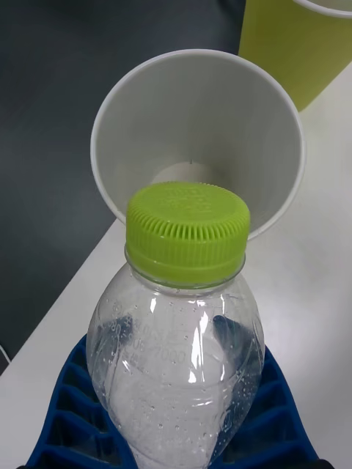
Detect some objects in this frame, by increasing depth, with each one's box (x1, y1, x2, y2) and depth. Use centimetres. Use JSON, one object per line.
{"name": "yellow-green cup", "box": [239, 0, 352, 110], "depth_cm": 34.8}
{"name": "white paper cup", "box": [91, 50, 305, 238], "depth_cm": 37.9}

